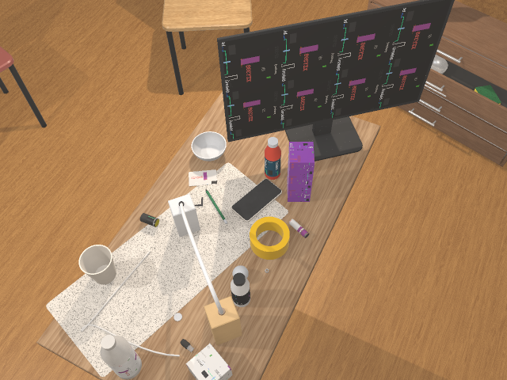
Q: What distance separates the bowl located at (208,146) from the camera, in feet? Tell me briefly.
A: Roughly 5.3ft from the viewpoint.
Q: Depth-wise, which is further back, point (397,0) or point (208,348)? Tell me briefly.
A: Looks like point (397,0).
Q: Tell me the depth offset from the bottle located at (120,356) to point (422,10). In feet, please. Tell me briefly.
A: It's 0.6ft farther away.
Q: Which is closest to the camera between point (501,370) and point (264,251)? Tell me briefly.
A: Point (264,251) is the nearer one.
